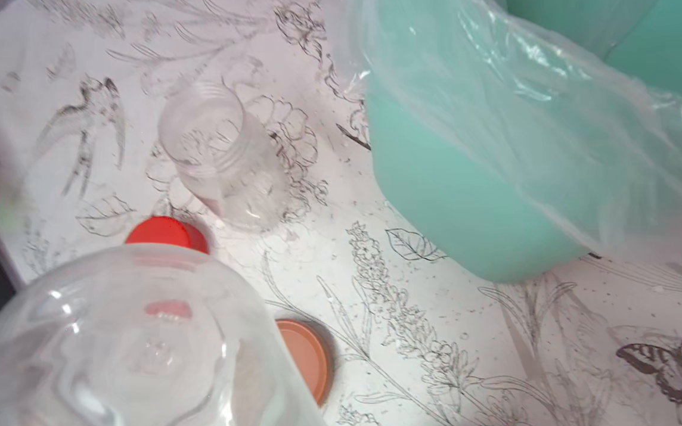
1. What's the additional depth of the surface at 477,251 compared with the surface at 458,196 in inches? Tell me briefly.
By about 2.0 inches.
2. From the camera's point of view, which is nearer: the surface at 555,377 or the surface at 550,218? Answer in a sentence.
The surface at 550,218 is closer.
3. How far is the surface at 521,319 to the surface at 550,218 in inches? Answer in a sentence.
They're about 7.5 inches apart.
